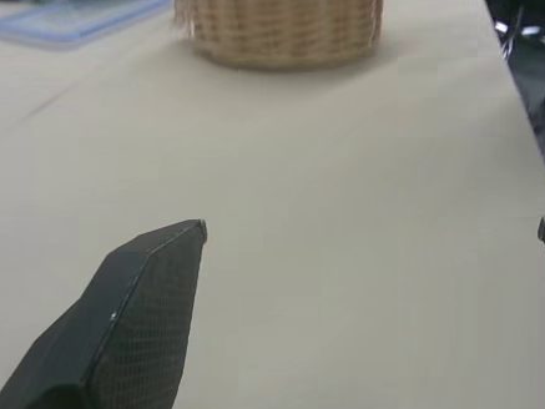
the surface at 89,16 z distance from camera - 63.6 cm
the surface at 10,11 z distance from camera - 67.0 cm
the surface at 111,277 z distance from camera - 7.3 cm
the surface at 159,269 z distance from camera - 7.8 cm
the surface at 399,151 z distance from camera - 34.8 cm
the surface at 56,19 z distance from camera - 63.2 cm
